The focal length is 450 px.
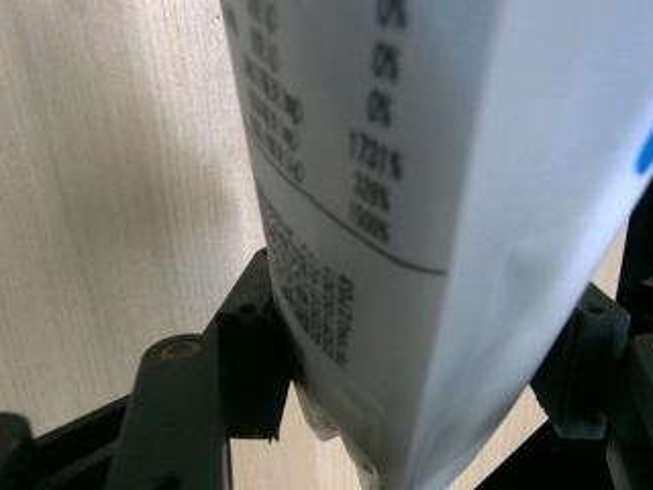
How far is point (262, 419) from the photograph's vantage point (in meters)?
0.081

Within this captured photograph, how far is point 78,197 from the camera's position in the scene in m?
0.144

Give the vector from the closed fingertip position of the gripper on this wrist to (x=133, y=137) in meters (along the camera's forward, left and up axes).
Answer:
(0.038, 0.080, 0.041)

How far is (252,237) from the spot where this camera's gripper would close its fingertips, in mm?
86

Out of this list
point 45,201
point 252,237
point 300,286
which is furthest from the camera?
point 252,237

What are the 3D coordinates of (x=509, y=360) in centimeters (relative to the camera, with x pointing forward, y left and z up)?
(6.1, -2.6, -1.6)

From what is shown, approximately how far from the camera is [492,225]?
42mm

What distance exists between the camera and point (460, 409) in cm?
6.3

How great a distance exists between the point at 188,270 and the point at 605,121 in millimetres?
154

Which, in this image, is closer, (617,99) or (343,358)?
(617,99)

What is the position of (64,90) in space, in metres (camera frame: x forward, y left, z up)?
(0.135, 0.076, 0.045)

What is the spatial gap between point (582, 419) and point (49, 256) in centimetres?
14.9

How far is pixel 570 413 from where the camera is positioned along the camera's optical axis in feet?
0.250

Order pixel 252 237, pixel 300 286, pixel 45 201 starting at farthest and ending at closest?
pixel 252 237 > pixel 45 201 > pixel 300 286

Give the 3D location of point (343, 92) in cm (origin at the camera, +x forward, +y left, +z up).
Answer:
(3.9, -0.2, 1.3)

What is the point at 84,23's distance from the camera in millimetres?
135

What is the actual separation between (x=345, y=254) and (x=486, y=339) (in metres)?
0.022

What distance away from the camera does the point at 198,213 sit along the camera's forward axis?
167mm

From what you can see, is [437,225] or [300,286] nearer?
[437,225]

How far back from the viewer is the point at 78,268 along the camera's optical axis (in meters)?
0.148

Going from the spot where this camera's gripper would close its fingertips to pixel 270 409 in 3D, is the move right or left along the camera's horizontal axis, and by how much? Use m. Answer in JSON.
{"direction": "left", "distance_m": 0.028}

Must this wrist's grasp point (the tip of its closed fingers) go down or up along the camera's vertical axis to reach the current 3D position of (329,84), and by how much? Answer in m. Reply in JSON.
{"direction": "up", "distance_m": 0.021}

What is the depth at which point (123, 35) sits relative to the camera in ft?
0.462

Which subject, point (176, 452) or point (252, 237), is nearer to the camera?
point (176, 452)

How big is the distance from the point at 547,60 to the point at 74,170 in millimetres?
144

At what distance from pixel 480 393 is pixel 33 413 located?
14.8 centimetres

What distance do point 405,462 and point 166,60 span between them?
0.141 m
